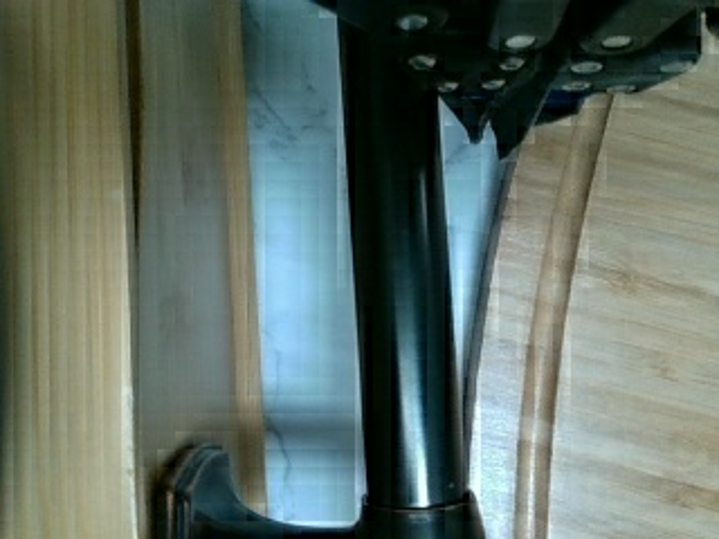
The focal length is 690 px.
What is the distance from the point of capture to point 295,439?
23.1 centimetres

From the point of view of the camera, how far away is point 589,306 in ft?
0.760

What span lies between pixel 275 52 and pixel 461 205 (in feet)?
0.267

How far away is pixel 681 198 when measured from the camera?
9.10 inches

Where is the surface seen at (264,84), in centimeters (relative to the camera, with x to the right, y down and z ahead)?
(-3.2, -6.2, 23.3)

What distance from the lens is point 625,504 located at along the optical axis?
0.229 meters

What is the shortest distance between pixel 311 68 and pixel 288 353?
0.096 meters

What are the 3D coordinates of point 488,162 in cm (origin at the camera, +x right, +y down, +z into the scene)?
(4.4, -3.6, 23.5)

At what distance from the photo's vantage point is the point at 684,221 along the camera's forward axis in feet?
0.758

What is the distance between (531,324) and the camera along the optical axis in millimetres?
232

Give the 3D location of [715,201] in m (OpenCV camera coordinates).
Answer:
(0.118, -0.023, 0.231)

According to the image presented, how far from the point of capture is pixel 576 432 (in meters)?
0.231

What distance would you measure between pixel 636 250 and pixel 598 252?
1.2 cm

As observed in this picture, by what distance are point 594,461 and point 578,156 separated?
10.1 centimetres

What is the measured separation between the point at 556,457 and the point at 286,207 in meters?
0.122

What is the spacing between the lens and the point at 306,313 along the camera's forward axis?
0.232 metres

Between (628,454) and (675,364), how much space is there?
1.32 inches

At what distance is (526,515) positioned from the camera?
230 millimetres
